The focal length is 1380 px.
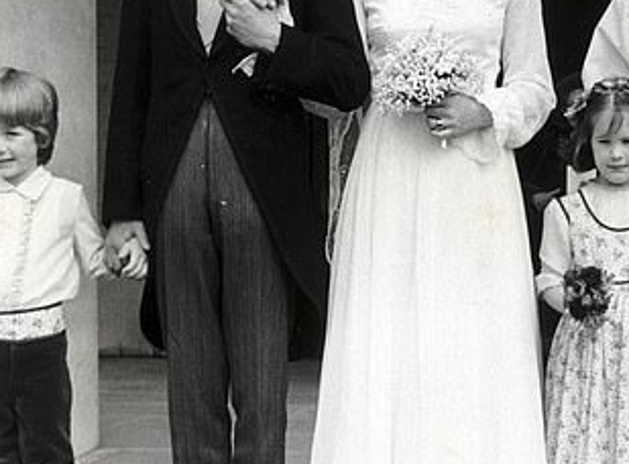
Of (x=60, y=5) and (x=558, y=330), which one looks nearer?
(x=558, y=330)

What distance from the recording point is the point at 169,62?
144 inches

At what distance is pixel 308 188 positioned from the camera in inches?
147

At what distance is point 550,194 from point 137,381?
6081 mm

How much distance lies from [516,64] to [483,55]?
11cm

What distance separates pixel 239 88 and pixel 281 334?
0.67 metres

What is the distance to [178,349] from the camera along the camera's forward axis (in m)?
3.71

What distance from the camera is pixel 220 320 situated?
3.73 m

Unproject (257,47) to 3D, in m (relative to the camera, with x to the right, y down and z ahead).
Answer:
(-0.14, -0.46, 3.43)

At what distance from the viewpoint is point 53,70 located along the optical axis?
599 centimetres

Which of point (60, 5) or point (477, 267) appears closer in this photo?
point (477, 267)

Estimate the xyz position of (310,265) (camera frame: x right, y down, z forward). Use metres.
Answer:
(-0.01, 0.09, 3.66)

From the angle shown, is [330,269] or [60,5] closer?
[330,269]

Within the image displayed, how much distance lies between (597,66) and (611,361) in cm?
98

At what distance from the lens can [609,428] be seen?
142 inches

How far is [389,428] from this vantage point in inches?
139

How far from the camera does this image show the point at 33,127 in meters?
3.66

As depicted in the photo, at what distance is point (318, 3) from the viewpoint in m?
3.60

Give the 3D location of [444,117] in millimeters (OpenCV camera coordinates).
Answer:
(324, -286, 3428)

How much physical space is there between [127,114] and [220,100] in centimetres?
33

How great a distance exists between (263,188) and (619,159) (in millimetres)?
942
